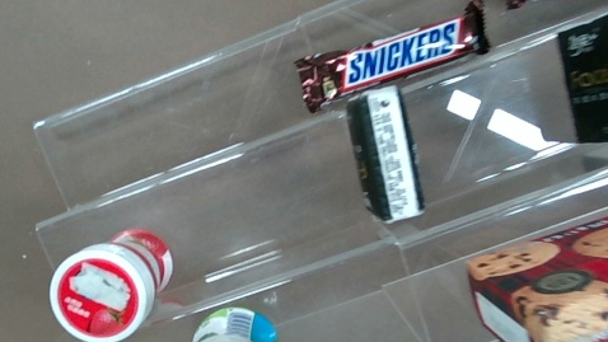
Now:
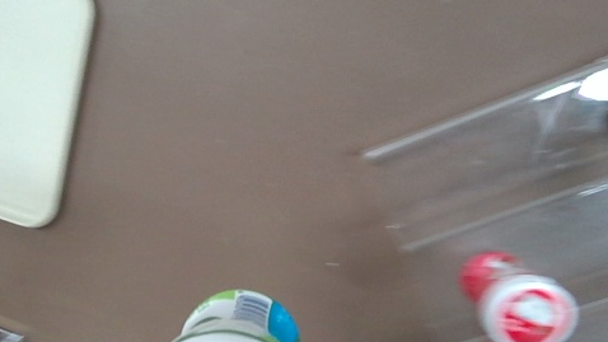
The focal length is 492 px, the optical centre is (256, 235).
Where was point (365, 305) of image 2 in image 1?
hidden
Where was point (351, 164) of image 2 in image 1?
[37, 137]
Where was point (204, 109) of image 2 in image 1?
out of view
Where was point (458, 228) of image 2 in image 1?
[163, 214]
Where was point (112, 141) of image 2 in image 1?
out of view
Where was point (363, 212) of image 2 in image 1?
[54, 194]
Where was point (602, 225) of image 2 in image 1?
[323, 213]
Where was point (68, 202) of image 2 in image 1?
out of view
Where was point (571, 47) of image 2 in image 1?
[268, 6]
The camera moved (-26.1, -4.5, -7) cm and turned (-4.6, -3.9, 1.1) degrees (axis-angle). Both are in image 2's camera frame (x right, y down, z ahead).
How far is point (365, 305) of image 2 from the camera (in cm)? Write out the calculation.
Same point in image 1: hidden, so can't triangulate
Depth by eye ≈ 53.7 cm
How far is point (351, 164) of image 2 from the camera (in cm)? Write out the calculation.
Same point in image 1: (37, 137)
Lens distortion: small
Corrected for the turn = (37, 137) rotated by (4.6, 3.9, -1.1) degrees = (70, 102)
Shift in x = 70 - 351 = -281 px
Pixels from centre = 70 - 256 = -186 px
Depth = (focal length · move right - pixels from centre · move ahead) / shift = (492 · (-26.1) - (-186) · (-7)) / (-281) = (-12841.2 - 1302) / (-281) = -14143.2 / (-281) = 50.3 cm
